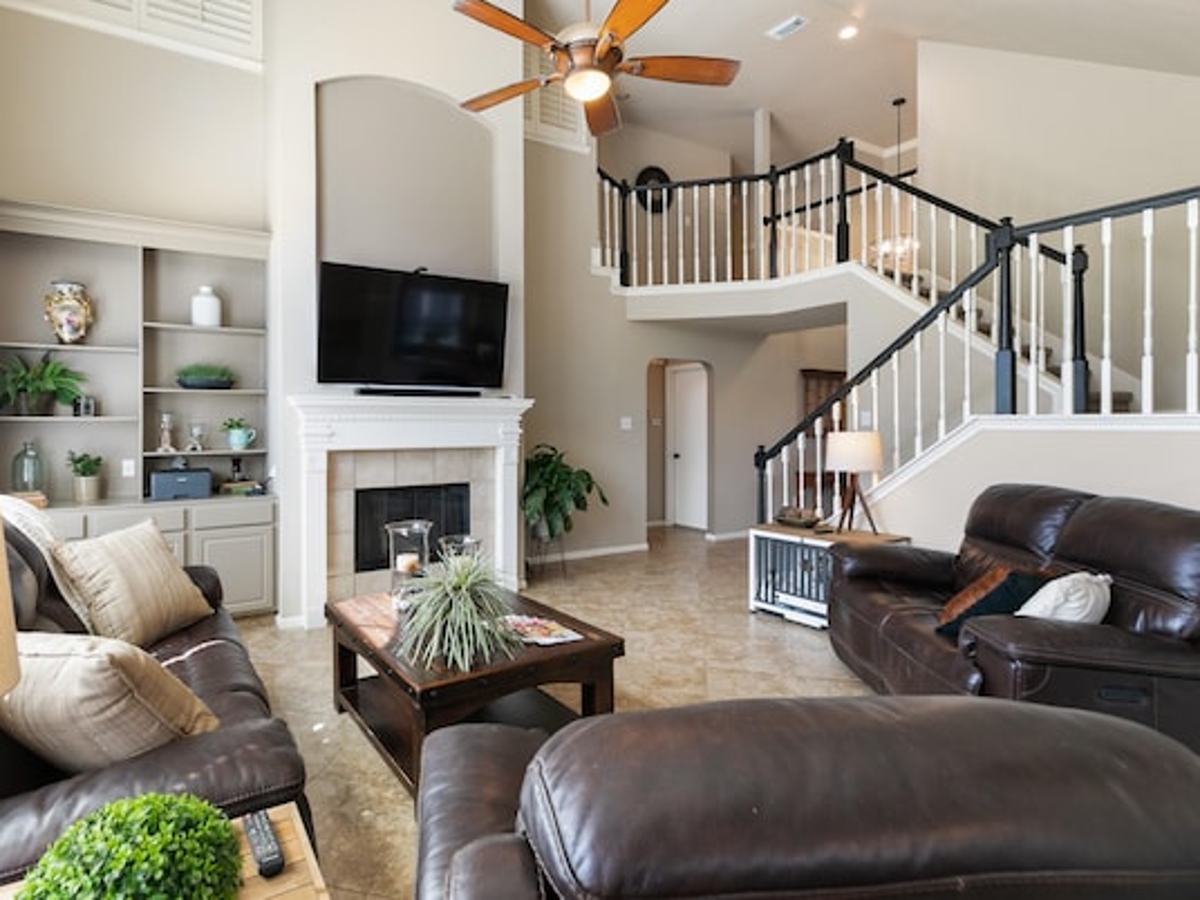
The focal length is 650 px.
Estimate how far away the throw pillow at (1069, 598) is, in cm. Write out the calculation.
Endpoints: (1021, 606), (1107, 614)
True size ≈ 29.5 cm
Size in pixels = √((1107 - 1021)² + (614 - 606)²) = 86 px
Depth = focal length × true size / size in pixels = 650 × 29.5 / 86 = 223.0 cm
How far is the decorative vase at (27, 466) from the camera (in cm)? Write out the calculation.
Endpoints: (27, 441), (27, 492)
True size ≈ 29.7 cm
Size in pixels = 492 - 441 = 51 px
Depth = focal length × true size / size in pixels = 650 × 29.7 / 51 = 378.5 cm
